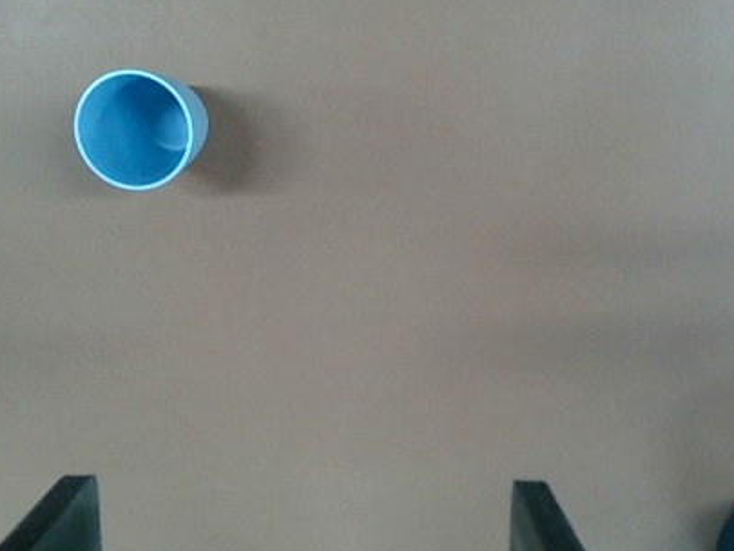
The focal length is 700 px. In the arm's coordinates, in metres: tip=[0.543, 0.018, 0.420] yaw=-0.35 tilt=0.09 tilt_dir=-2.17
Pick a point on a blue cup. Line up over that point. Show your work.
Blue cup: pixel (142, 122)
Where the gripper would land: (350, 211)
Gap right in the image ≈ -0.163 m
Gap up in the image ≈ 0.075 m
Image right, in the arm's axes = (cos(yaw), sin(yaw)) = (cos(-0.35), sin(-0.35)) = (0.939, -0.343)
Image up, in the arm's axes = (-sin(yaw), cos(yaw)) = (0.343, 0.939)
Move = gap right × image right + gap up × image up = -0.163 × (0.939, -0.343) + 0.075 × (0.343, 0.939) = (-0.127, 0.126) m
Target = tip + move = (0.543, 0.018) + (-0.127, 0.126) = (0.416, 0.144) m
Distance to move = √((-0.127)² + 0.126²) = 0.179 m
Lined up already (within 0.02 m)? 0.179 ≥ 0.02, so no
